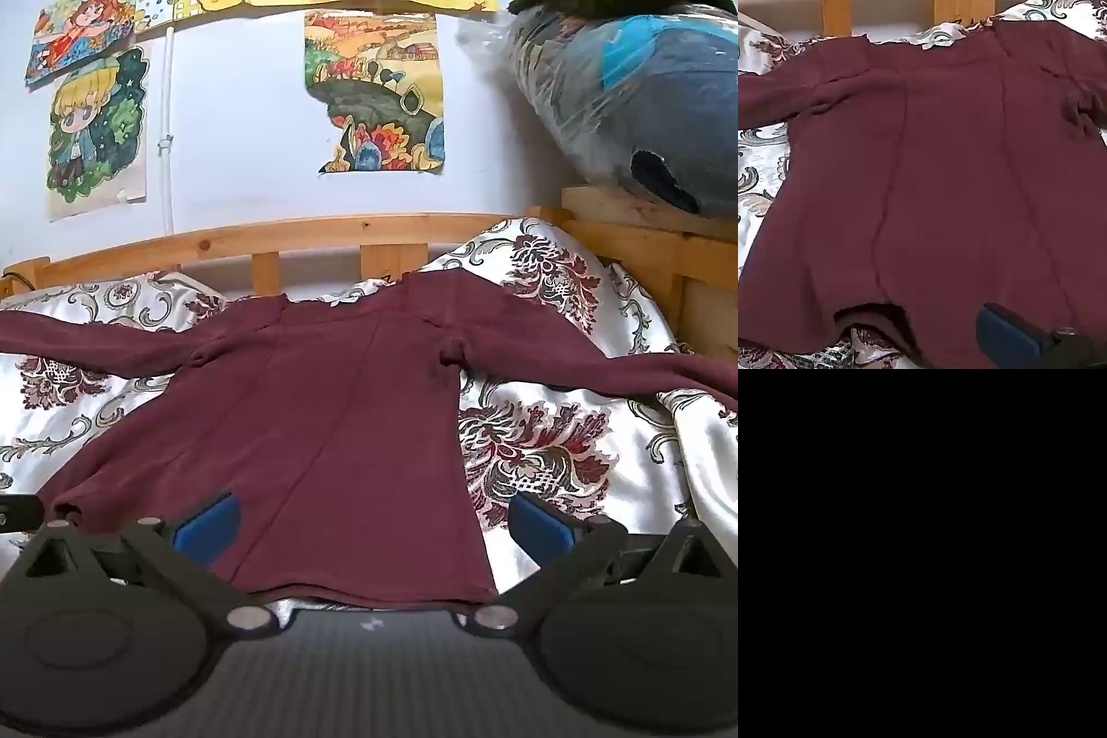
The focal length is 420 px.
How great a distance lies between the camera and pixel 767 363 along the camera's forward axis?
0.219 meters

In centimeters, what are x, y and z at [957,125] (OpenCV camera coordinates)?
(3.9, -6.4, 46.1)

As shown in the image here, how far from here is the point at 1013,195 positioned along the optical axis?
38.0 cm

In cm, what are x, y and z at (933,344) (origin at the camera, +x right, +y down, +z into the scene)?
(0.9, 9.2, 23.5)

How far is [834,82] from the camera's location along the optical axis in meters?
0.493

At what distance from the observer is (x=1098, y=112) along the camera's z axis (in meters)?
0.490

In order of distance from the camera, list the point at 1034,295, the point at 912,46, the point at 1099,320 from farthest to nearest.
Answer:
the point at 912,46
the point at 1034,295
the point at 1099,320

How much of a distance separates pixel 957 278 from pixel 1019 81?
32.0cm

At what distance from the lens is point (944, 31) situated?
658 millimetres

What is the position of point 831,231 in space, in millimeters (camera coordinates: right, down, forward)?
(-67, 36, 311)

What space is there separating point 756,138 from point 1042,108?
13.11 inches

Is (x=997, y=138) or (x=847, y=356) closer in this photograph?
(x=847, y=356)

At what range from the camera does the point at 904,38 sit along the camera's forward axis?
654 mm

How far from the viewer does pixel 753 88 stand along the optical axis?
455mm

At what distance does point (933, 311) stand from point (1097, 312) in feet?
0.361

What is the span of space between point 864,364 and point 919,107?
0.327 meters

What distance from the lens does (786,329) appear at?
22.6 cm

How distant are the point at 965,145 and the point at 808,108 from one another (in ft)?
0.595

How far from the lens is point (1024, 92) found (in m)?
0.510

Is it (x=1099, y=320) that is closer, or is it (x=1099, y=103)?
(x=1099, y=320)

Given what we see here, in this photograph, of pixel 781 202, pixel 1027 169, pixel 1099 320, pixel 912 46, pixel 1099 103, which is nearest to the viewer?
pixel 1099 320

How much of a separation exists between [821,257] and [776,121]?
23.8 cm

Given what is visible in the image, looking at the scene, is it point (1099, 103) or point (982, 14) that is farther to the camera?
point (982, 14)
